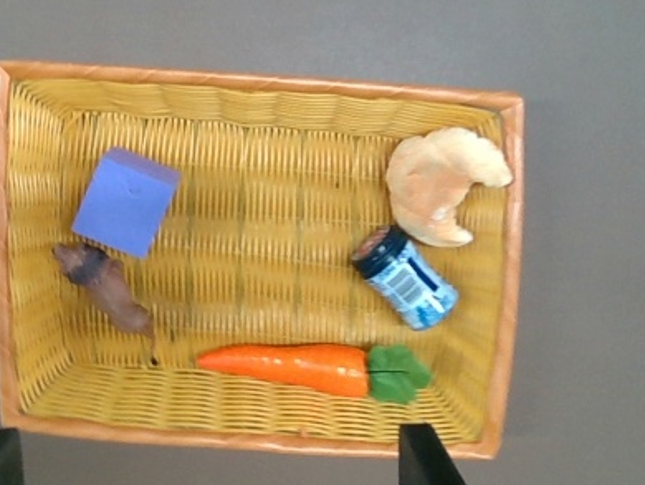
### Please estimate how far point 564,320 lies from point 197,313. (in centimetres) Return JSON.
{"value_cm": 31.7}

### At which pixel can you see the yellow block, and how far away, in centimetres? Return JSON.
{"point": null, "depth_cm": null}

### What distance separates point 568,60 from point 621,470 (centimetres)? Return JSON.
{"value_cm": 36.6}

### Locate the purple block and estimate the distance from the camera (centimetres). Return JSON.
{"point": [128, 204], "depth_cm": 46.3}

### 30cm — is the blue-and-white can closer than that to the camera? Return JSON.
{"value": false}

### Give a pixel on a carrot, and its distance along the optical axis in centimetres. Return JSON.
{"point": [285, 366], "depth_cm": 54.0}

